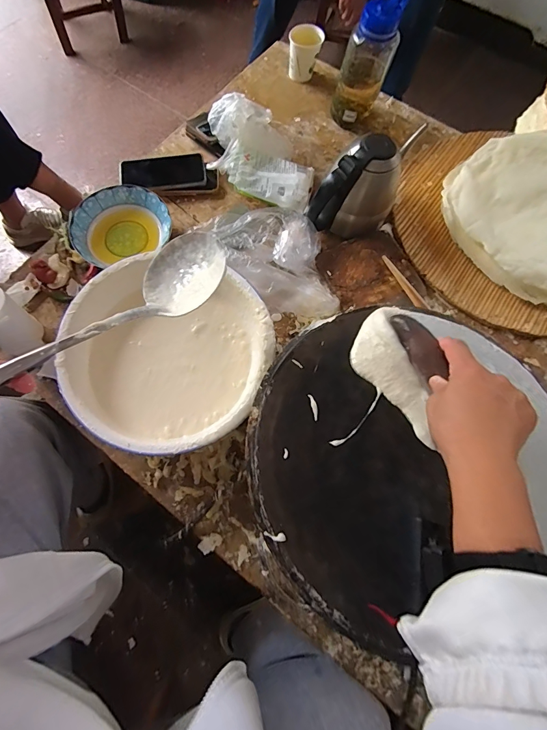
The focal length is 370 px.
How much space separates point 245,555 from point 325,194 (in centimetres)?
54.9

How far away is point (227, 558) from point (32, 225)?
1.09m

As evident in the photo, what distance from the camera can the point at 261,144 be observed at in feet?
2.26

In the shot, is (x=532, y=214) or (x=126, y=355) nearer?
(x=126, y=355)

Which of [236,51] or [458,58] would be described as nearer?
[236,51]

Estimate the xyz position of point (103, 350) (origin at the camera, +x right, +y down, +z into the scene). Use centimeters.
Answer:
(-26.2, -2.4, 54.6)

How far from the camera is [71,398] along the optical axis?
1.515 feet

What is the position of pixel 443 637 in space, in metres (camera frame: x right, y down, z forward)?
(0.109, 0.175, 0.276)

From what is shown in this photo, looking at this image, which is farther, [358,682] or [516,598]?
[358,682]

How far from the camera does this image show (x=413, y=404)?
1.491 feet

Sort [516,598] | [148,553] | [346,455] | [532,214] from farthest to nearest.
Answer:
[148,553] → [532,214] → [346,455] → [516,598]

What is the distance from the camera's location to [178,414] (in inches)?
20.78

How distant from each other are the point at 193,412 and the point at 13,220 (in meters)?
0.96

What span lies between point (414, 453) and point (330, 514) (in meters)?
0.11

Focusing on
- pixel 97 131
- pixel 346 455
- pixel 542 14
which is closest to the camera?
pixel 346 455

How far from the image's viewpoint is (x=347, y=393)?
459mm

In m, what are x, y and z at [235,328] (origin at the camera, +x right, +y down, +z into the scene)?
(-0.061, -0.060, 0.575)

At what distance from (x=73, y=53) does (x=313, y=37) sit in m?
1.27

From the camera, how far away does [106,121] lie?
1.25 meters

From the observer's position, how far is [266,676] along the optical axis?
1.828 feet

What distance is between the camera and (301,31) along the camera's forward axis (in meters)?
0.72

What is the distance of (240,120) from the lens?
2.144ft

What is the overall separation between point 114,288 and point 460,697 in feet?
1.77
